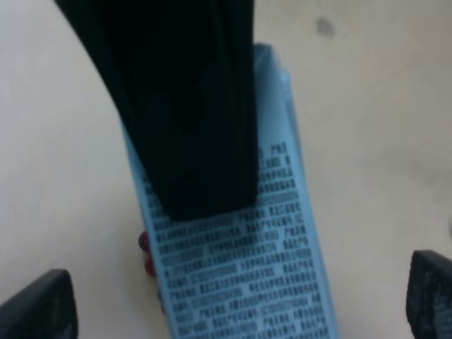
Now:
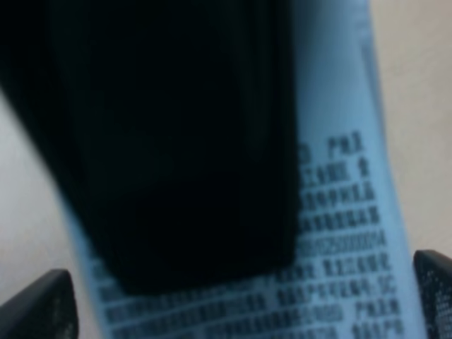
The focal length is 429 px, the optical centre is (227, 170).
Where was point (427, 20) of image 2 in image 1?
[354, 77]
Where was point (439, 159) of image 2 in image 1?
[363, 189]
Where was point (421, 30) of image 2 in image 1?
[349, 85]
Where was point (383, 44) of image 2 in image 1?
[318, 94]
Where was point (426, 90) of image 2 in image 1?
[353, 133]
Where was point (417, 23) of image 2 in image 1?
[345, 79]
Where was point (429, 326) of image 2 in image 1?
on the gripper
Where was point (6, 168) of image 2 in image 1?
out of view
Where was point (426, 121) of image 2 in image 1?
[353, 158]
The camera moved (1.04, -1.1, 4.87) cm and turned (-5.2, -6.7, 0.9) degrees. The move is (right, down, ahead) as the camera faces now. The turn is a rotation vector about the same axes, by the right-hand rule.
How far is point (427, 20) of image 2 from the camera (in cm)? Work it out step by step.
Match in image 1: (354, 77)
Lens distortion: small
Without the rotation = (354, 77) rotated by (5.2, 6.7, -0.9) degrees = (413, 28)
Parallax in x = 413 - 427 = -14 px
Pixels from centre = 413 - 227 = 186 px
Depth = (focal length · move right - pixels from centre · move ahead) / parallax = (429 · 1.04 - 186 · 4.87) / (-14) = (446.16 - 905.82) / (-14) = -459.66 / (-14) = 32.8 cm
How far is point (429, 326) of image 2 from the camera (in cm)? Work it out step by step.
Match in image 1: it moves with the camera, so can't triangulate
Estimated depth ≈ 11.4 cm
